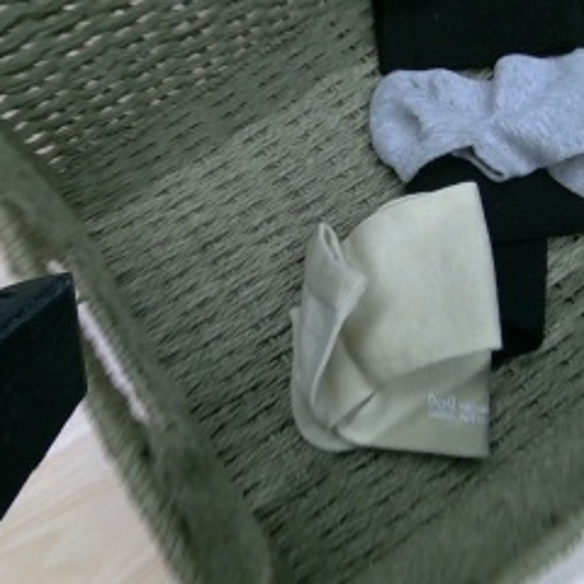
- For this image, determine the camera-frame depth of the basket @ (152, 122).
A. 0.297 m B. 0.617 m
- A.
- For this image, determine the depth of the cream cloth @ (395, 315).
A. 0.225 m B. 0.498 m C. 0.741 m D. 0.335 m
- A.
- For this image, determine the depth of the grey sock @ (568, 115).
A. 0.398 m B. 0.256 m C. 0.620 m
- B.
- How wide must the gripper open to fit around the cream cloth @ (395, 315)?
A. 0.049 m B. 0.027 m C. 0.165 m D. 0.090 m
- D.
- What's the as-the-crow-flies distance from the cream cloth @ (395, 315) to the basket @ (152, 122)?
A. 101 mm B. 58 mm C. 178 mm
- C.
